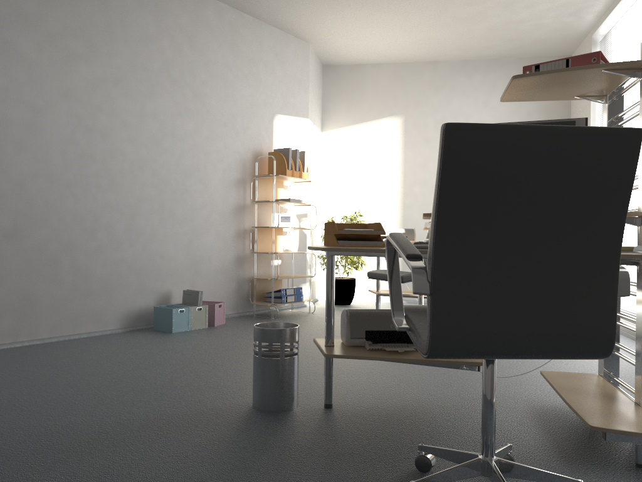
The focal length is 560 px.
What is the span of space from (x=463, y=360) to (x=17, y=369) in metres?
2.47

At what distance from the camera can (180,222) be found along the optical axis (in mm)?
4918

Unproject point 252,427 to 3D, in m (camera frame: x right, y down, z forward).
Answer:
(-0.27, 0.75, 2.24)

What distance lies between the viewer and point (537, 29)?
579 centimetres

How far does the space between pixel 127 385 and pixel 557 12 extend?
5.07 metres

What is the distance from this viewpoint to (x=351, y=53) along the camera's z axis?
21.8 feet

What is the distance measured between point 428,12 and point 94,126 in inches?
130

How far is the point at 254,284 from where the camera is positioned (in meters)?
5.67

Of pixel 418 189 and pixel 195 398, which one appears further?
pixel 418 189

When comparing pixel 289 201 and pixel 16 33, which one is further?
pixel 289 201

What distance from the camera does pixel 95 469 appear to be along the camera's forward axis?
1815mm

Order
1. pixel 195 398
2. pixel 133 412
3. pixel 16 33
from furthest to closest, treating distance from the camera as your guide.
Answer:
pixel 16 33 > pixel 195 398 > pixel 133 412

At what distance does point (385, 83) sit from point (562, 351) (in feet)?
19.6

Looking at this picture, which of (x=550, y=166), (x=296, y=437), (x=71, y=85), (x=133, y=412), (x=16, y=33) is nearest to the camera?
(x=550, y=166)

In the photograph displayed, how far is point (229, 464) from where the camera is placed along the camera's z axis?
73.7 inches

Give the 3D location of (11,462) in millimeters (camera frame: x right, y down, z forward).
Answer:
(-1037, 741, 1864)

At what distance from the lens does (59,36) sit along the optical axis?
403cm

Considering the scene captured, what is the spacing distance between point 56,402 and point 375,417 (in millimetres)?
1450

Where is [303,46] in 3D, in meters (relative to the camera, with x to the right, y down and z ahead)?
(-0.19, -2.18, 6.24)

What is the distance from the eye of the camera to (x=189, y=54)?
4969 mm

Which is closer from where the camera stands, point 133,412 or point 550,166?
point 550,166

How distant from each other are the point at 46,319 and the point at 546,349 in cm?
361

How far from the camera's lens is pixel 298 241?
6222 millimetres
